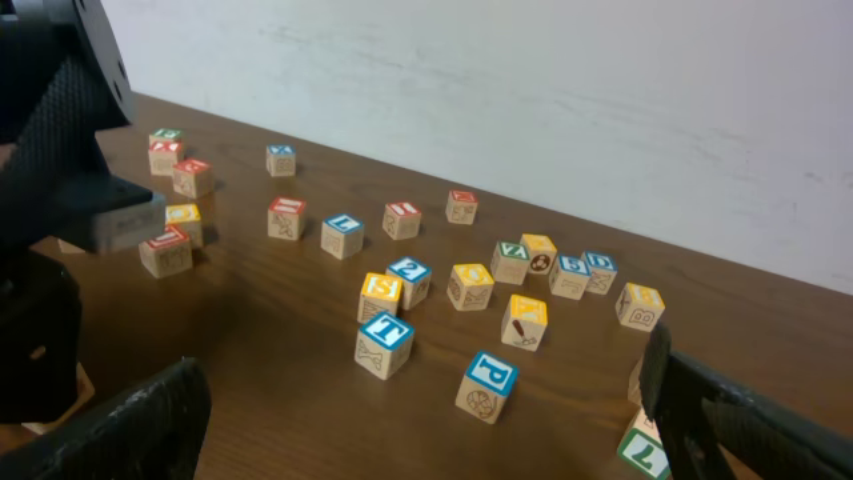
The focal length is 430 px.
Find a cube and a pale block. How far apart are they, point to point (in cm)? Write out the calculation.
Cube: pixel (407, 268), depth ~ 37.3 cm
Pale block: pixel (469, 284), depth ~ 37.5 cm
Offset across the image ~ 5.6 cm
Depth offset = 37.5 - 37.3 = 0.2 cm
Straight-line distance = sqrt(offset across the image**2 + depth offset**2) = sqrt(5.6**2 + 0.2**2) = 5.6 cm
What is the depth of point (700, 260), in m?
0.564
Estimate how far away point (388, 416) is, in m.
0.283
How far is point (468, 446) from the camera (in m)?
0.276
